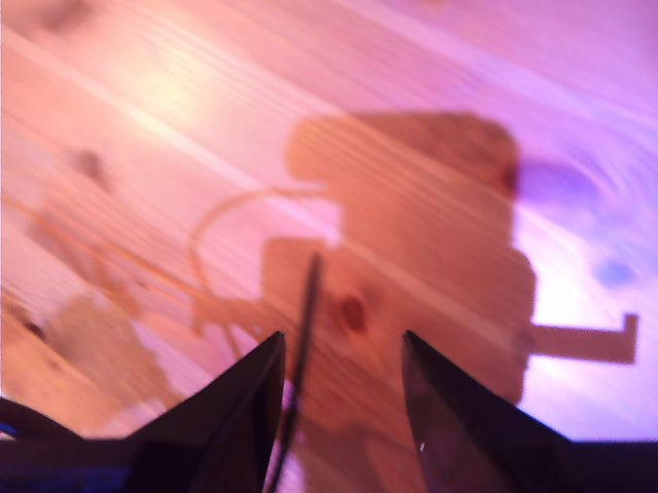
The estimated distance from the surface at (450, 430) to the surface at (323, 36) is 7.1 inches.
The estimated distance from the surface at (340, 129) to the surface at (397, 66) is 1.4 inches.
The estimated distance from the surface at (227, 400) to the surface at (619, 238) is 6.3 inches.
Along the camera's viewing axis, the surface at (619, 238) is 7.0 inches out.
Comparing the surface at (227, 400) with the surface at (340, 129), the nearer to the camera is the surface at (227, 400).
